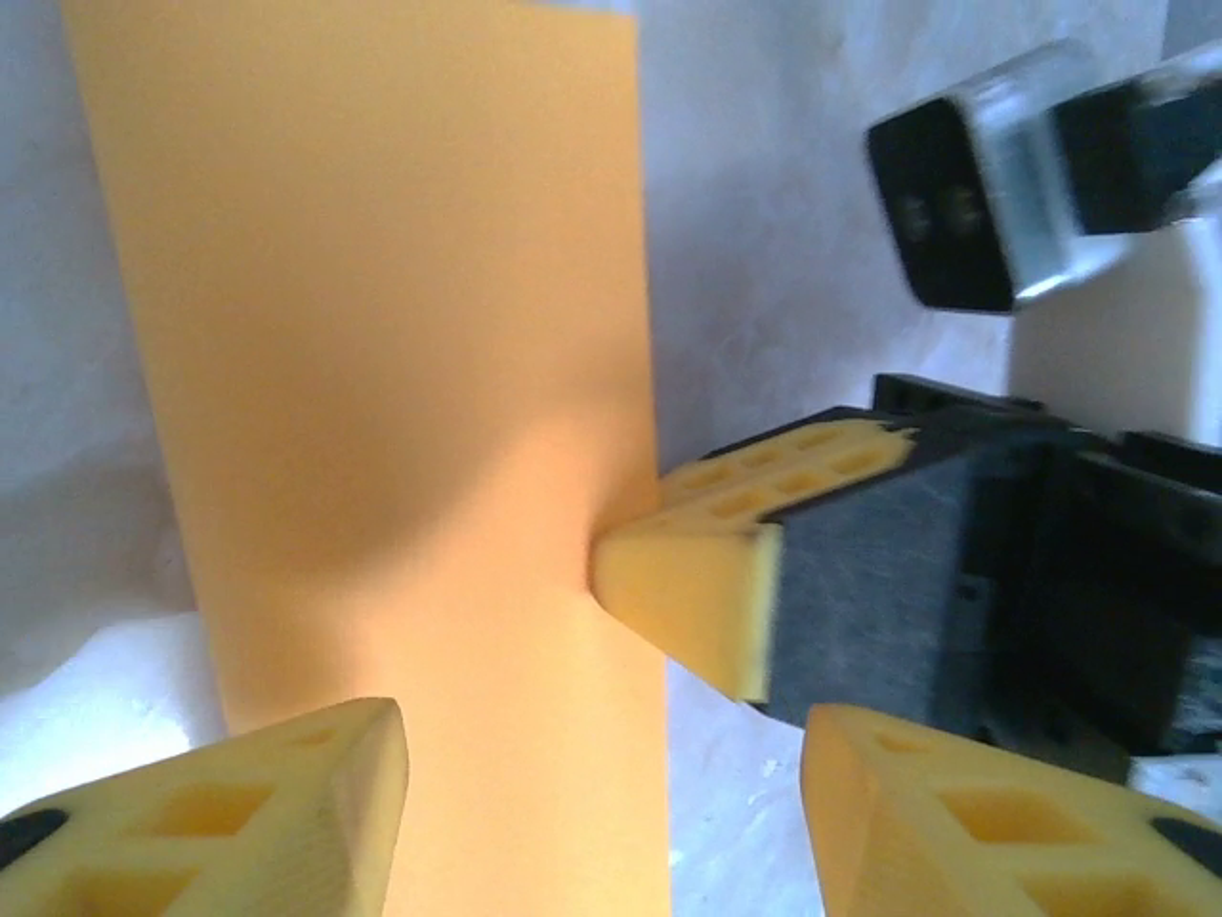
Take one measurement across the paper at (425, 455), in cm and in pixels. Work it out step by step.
Physical size ≈ 9.3 cm
Edges: (166, 467), (654, 445)
Size in the image = √((654 - 166)² + (467 - 445)²) = 488 px
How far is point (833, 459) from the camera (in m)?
0.143
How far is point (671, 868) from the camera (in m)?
0.214
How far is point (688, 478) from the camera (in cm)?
16.5
